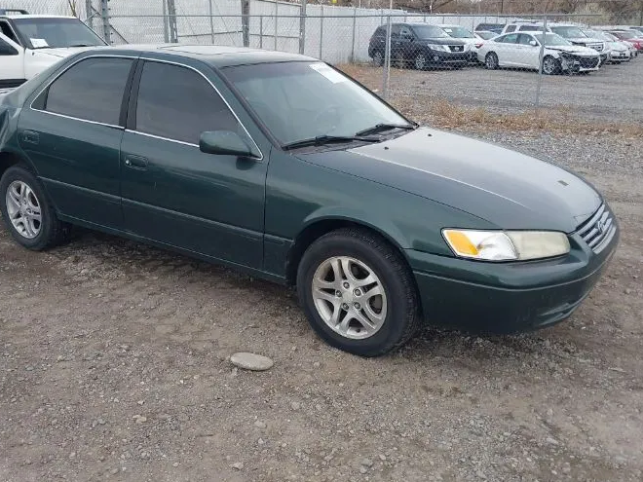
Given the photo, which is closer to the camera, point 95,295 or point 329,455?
point 329,455

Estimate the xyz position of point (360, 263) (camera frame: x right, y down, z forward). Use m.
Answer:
(0.20, 0.12, 3.41)

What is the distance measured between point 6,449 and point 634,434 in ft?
9.07

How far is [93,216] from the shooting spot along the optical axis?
14.8 feet

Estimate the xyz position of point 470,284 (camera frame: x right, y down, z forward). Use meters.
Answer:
(0.71, 0.21, 3.18)

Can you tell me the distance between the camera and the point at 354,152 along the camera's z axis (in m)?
3.78

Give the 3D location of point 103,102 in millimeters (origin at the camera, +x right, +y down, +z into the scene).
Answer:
(-1489, -946, 4374)

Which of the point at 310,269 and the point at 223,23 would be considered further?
the point at 223,23

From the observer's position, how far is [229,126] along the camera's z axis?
12.6 ft

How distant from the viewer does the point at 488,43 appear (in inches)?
927

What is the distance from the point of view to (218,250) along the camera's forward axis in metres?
3.97

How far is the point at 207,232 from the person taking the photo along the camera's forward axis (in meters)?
3.96

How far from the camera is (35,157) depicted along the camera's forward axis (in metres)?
4.67

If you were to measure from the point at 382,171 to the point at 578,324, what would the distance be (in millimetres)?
1596

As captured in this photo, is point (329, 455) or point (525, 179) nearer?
point (329, 455)

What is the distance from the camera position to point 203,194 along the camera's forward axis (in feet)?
12.7

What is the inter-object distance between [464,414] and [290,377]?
88cm

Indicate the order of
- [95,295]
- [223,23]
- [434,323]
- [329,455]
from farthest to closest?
[223,23], [95,295], [434,323], [329,455]

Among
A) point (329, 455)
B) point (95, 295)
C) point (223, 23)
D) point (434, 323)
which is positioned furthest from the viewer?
point (223, 23)

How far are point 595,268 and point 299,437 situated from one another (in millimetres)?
1754

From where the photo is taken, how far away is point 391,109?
4798 millimetres

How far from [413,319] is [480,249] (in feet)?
1.69

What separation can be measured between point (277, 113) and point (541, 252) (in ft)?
5.64
